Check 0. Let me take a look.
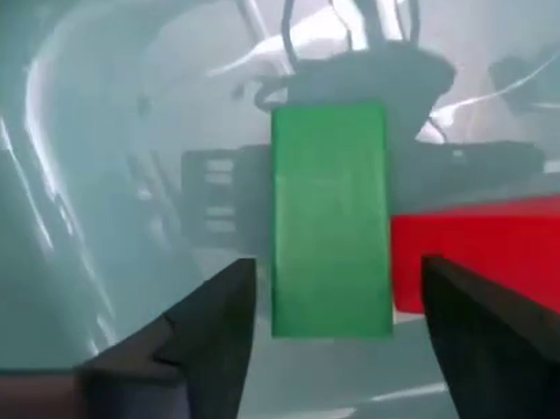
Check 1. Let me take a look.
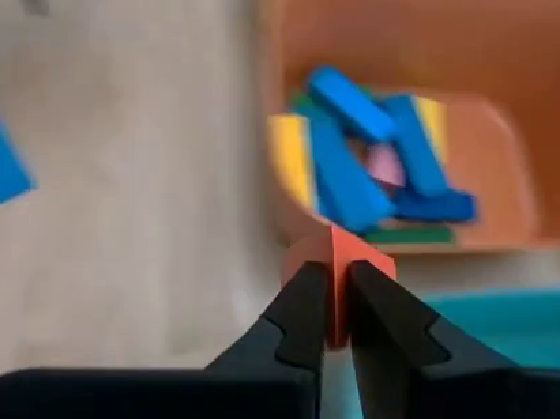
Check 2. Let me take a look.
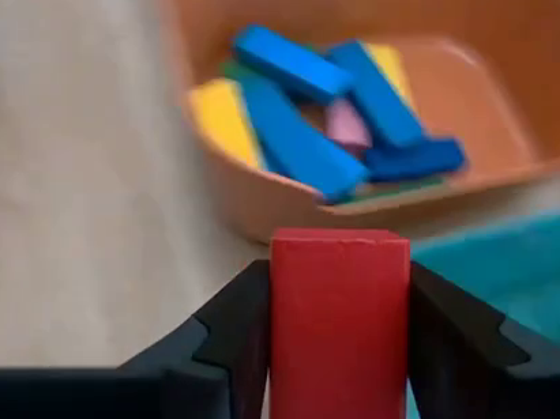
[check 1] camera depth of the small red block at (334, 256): 10.0 cm
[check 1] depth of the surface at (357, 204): 32.6 cm
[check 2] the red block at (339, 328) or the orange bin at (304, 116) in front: The red block
